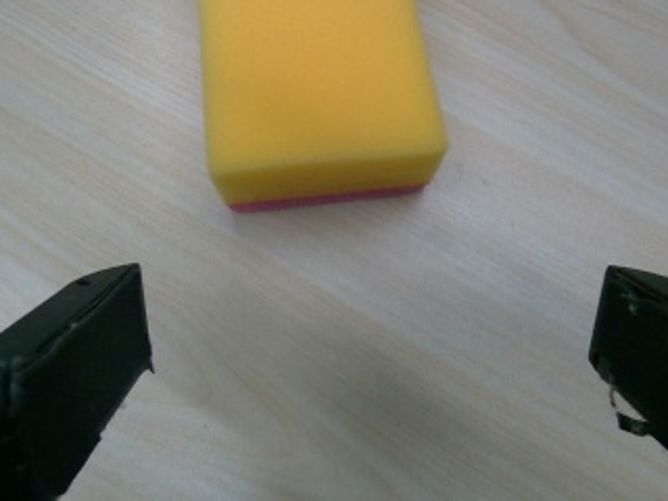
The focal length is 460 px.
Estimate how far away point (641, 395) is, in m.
0.076
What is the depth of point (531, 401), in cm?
14.3
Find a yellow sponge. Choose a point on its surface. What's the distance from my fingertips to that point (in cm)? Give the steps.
Where the fingertips would meet: at (362, 276), depth ≈ 11.2 cm
Yellow sponge: at (326, 128), depth ≈ 12.9 cm
Ahead = object depth − fingertip depth = 12.9 − 11.2 = 1.7 cm
Right of the fingertips ≈ -0.9 cm
Down from the fingertips ≈ -4.1 cm
Straight-line distance = √(ahead² + right² + down²) = √(1.7² + (-0.9)² + (-4.1)²) = 4.5 cm
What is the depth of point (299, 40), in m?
0.136
